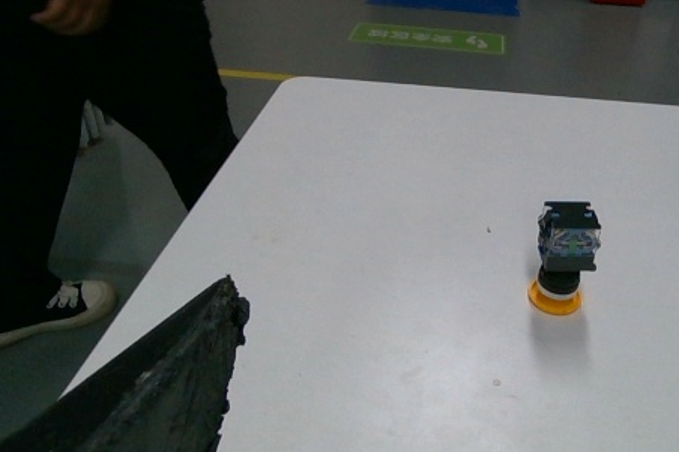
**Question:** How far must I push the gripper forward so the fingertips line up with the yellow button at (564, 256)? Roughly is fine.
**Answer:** The yellow button at (564, 256) is 23 cm ahead.

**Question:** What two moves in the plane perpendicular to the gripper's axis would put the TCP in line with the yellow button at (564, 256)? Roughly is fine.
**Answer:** You'd move 8 cm right and 17 cm down.

